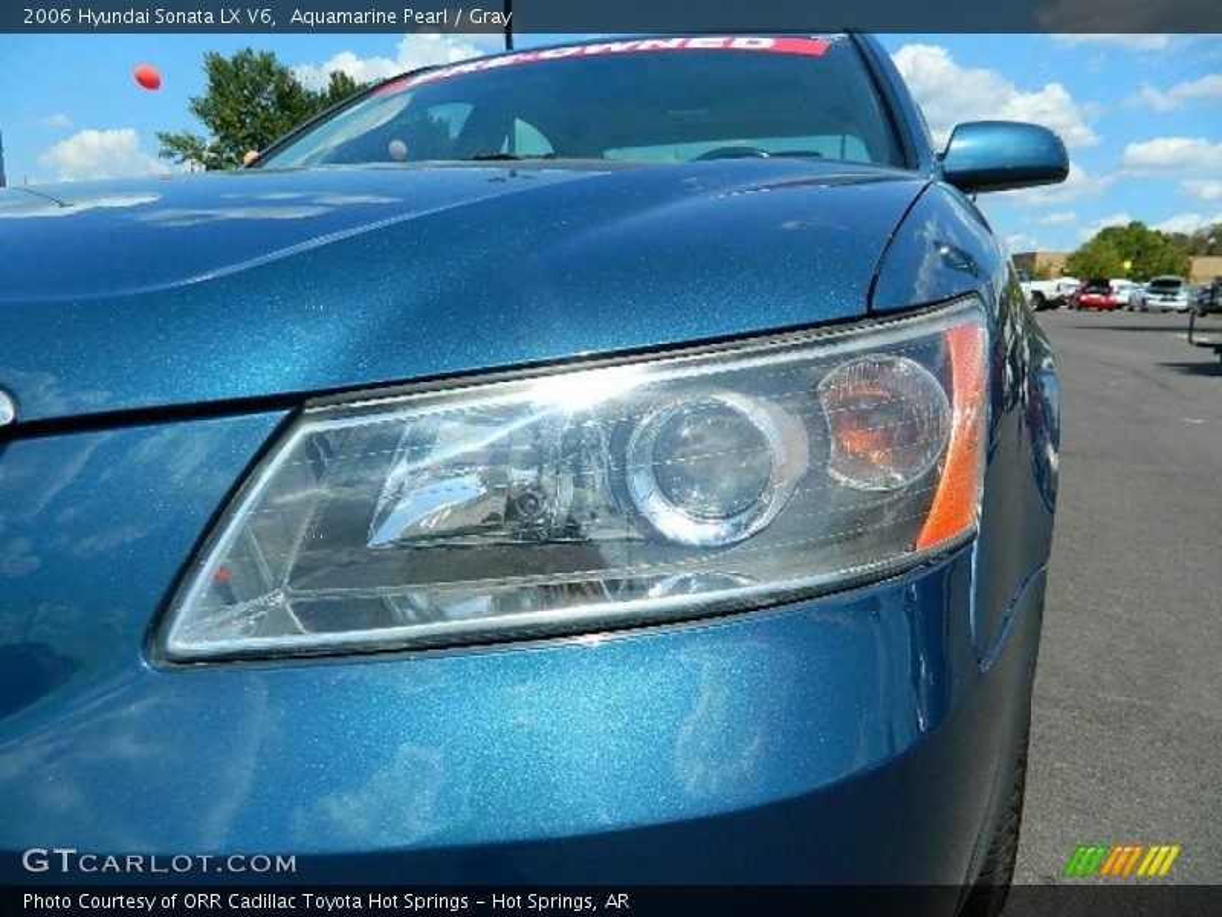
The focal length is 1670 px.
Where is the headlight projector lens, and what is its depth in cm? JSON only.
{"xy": [715, 468], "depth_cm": 95.1}
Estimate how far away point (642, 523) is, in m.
0.946
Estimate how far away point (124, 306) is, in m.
0.939
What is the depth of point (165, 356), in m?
0.926
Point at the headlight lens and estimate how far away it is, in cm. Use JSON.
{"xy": [604, 497], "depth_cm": 94.9}
